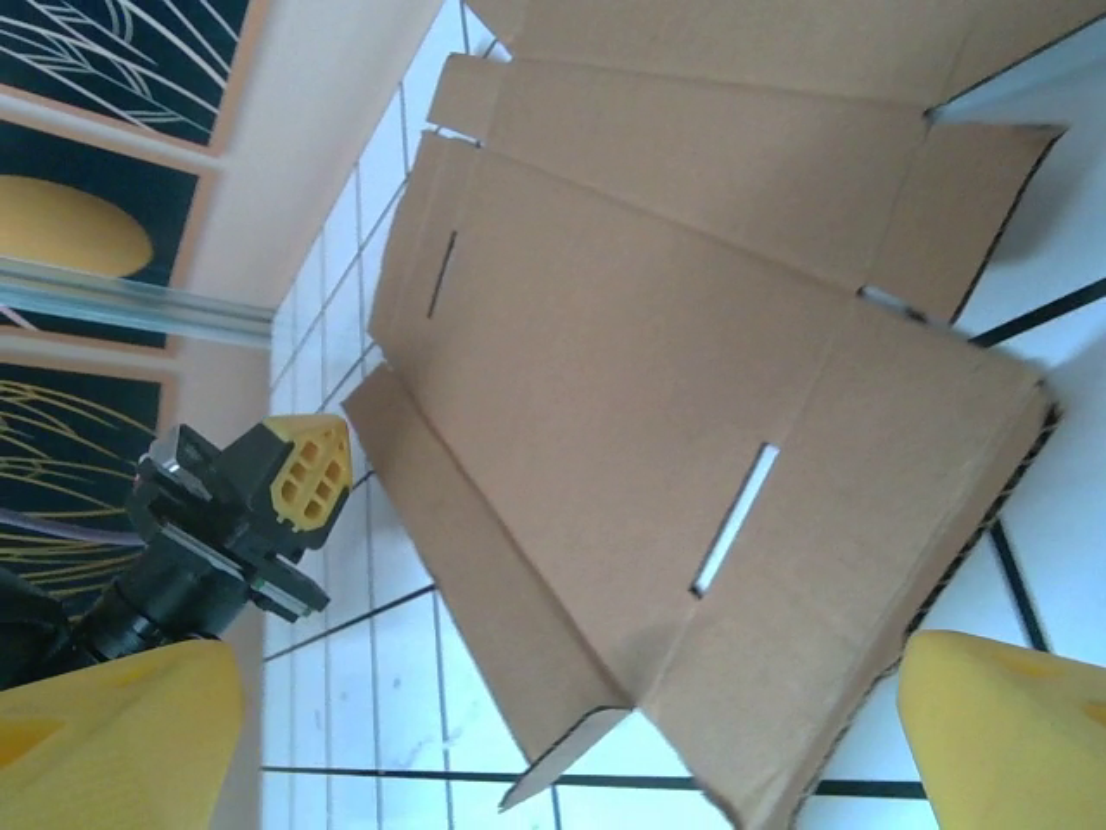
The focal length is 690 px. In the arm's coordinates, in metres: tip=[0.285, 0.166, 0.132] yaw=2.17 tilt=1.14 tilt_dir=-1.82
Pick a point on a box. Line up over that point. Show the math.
Box: pixel (685, 440)
Going straight down, the gripper lands at: (991, 643)
Offset right in the picture ≈ -0.090 m
Offset up in the picture ≈ 0.069 m
Picture right, in the arm's axes = (cos(yaw), sin(yaw)) = (cos(2.17), sin(2.17)) = (-0.564, 0.826)
Picture up, in the arm's axes = (-sin(yaw), cos(yaw)) = (-0.826, -0.564)
Move = offset right × picture right + offset up × picture up = -0.090 × (-0.564, 0.826) + 0.069 × (-0.826, -0.564) = (-0.006, -0.113) m
Goal = tip + move = (0.285, 0.166) + (-0.006, -0.113) = (0.279, 0.053) m
Length of the move = √((-0.006)² + (-0.113)²) = 0.113 m
Lined up already (within 0.02 m)? 0.113 ≥ 0.02, so no
